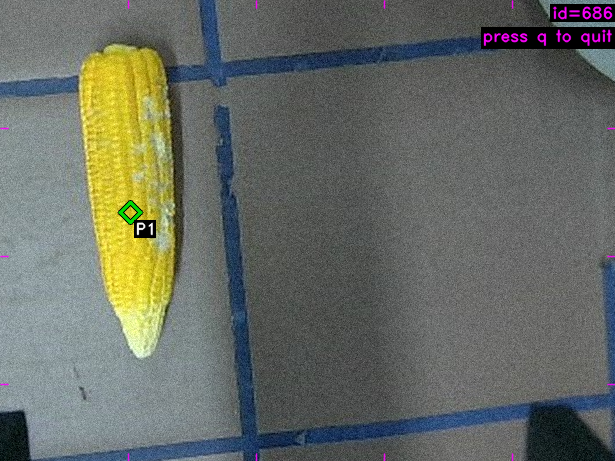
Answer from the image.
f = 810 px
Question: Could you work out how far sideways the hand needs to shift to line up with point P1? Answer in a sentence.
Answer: The lateral offset of point P1 from the gripper fingertips is 5.8 cm left.

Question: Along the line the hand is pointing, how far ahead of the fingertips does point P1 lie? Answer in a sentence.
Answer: In the pointing direction, the distance still to close between the jaws and point P1 is 30.8 cm.

